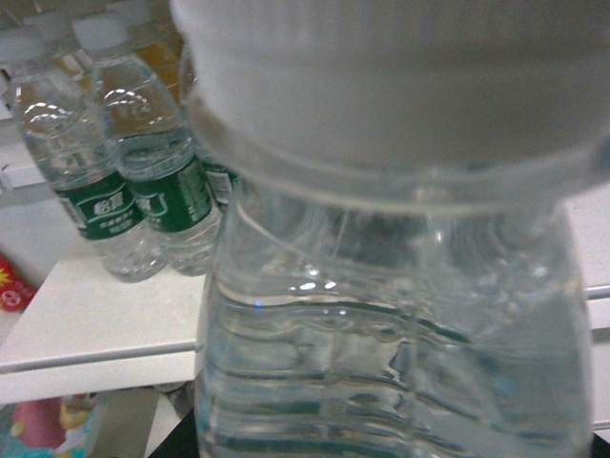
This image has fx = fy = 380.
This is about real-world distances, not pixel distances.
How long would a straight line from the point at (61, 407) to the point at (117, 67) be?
46.9 centimeters

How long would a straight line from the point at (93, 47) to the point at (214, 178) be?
11.8 centimeters

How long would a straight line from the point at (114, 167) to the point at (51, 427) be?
38.9 centimeters

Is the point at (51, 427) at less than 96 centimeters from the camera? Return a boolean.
True

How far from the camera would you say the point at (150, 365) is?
31.8 centimeters

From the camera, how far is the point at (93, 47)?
24.9 centimeters

